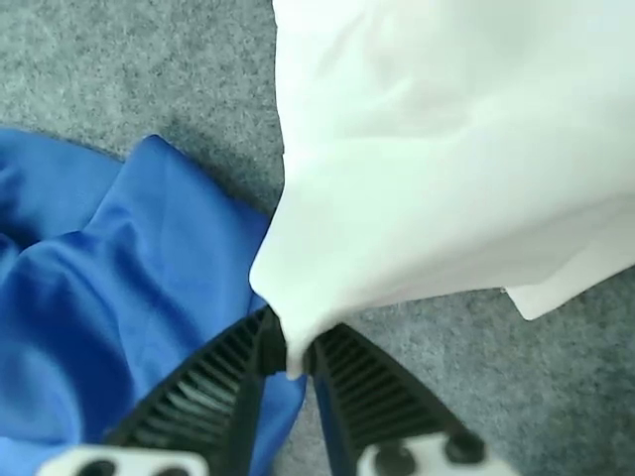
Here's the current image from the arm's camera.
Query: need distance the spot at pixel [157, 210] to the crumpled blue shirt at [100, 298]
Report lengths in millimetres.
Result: Approx. 42 mm
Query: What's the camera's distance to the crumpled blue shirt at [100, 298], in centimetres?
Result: Approx. 17.9 cm
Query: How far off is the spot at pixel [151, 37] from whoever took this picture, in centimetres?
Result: Approx. 18.7 cm
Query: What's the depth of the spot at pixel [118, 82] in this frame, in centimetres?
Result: Approx. 19.3 cm
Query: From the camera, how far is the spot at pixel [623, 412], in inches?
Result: Approx. 7.2 in
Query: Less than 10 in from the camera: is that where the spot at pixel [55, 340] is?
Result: Yep
